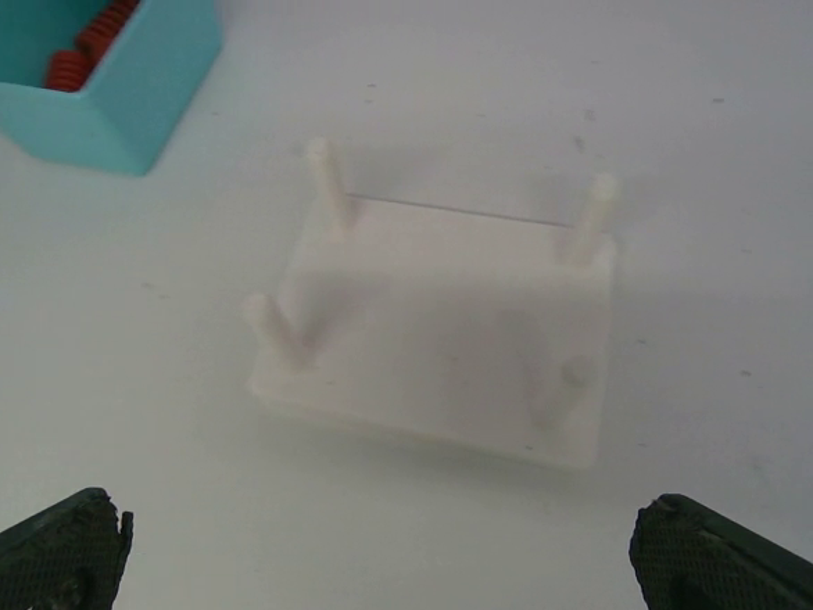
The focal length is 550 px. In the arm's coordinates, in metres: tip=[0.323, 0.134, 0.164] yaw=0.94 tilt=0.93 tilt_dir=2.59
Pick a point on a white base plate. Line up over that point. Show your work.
White base plate: at (432, 318)
Spot straight below the gripper: (413, 571)
Gap right in the image ≈ 0.015 m
Gap up in the image ≈ 0.117 m
Image right, in the arm's axes = (cos(yaw), sin(yaw)) = (cos(0.94), sin(0.94)) = (0.590, 0.808)
Image up, in the arm's axes = (-sin(yaw), cos(yaw)) = (-0.808, 0.590)
Move = gap right × image right + gap up × image up = 0.015 × (0.590, 0.808) + 0.117 × (-0.808, 0.590) = (-0.086, 0.081) m
New position = tip + move = (0.323, 0.134) + (-0.086, 0.081) = (0.237, 0.215) m
Length of the move = √((-0.086)² + 0.081²) = 0.118 m
Lined up before the move (within 0.02 m)? 0.118 ≥ 0.02, so no
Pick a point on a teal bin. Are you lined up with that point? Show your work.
Teal bin: at (114, 125)
Spot straight below the gripper: (413, 571)
Gap right in the image ≈ -0.160 m
Gap up in the image ≈ 0.232 m
Image right, in the arm's axes = (cos(yaw), sin(yaw)) = (cos(0.94), sin(0.94)) = (0.590, 0.808)
Image up, in the arm's axes = (-sin(yaw), cos(yaw)) = (-0.808, 0.590)
Move = gap right × image right + gap up × image up = -0.160 × (0.590, 0.808) + 0.232 × (-0.808, 0.590) = (-0.282, 0.008) m
New position = tip + move = (0.323, 0.134) + (-0.282, 0.008) = (0.041, 0.142) m
Length of the move = √((-0.282)² + 0.008²) = 0.282 m
Lined up (within 0.02 m)? 0.282 ≥ 0.02, so no
